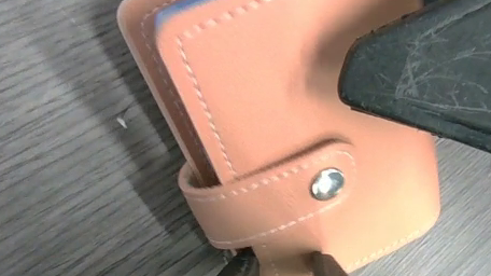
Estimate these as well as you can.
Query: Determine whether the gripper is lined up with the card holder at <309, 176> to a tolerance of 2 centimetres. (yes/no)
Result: no
